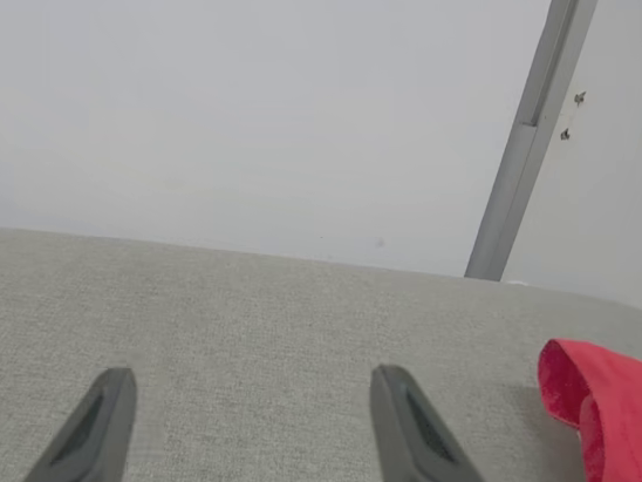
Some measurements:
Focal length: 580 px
### I'd like the distance from the camera to the point at [387, 218].
Approx. 27.0 inches.

### I'd like the distance from the camera to the point at [32, 197].
Approx. 24.2 inches.

### I'd like the distance from the camera to the point at [599, 414].
Approx. 10.1 inches.

### I'd like the distance from the camera to the point at [254, 14].
Approx. 22.7 inches.

### I'd like the distance from the camera to the point at [204, 21].
Approx. 22.5 inches.

### I'd like the distance from the camera to the point at [308, 445].
Approx. 10.5 inches.

### Checking: how far is the point at [417, 214] from my camera right now?
Approx. 27.1 inches.

